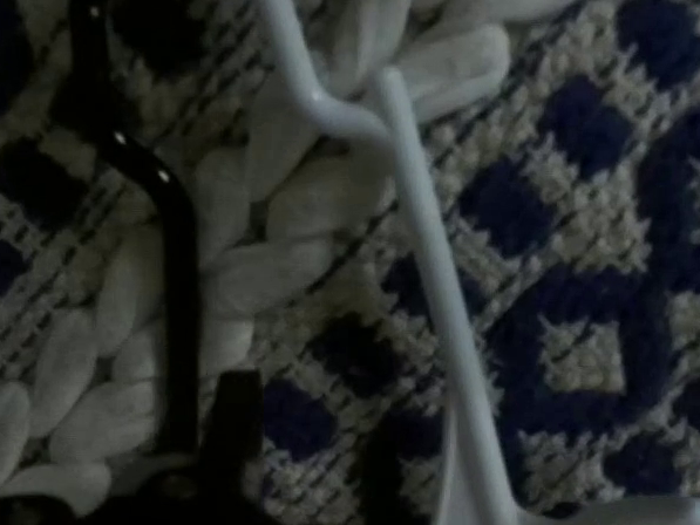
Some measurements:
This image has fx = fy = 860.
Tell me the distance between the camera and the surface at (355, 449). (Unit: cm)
~18.6 cm
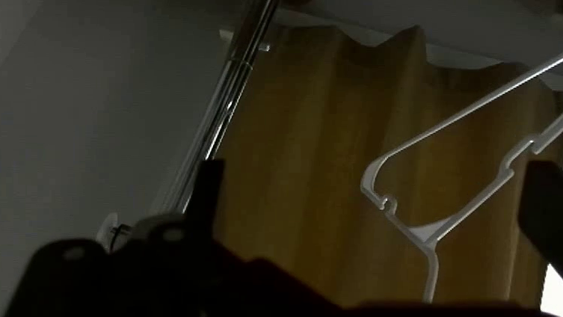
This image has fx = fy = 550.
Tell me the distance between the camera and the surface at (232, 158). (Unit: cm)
~144.6 cm
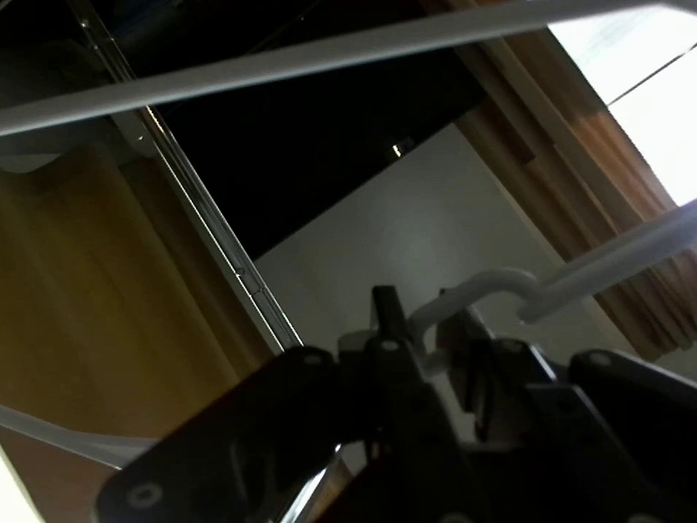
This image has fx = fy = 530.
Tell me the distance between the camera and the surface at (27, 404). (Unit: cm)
~114.0 cm
